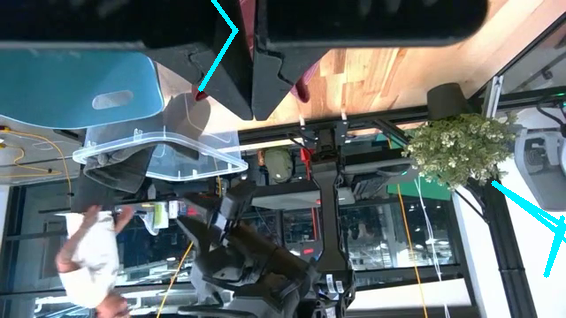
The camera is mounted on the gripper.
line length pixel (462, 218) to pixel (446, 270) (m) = 0.60
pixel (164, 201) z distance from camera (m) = 2.36
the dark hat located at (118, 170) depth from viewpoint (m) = 0.47
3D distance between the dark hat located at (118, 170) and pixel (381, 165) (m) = 0.90
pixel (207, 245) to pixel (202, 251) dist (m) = 0.02
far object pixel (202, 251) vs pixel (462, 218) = pixel (462, 218)
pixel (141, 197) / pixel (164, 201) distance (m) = 0.31
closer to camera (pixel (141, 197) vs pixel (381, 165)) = pixel (381, 165)
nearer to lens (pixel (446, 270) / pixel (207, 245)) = pixel (207, 245)
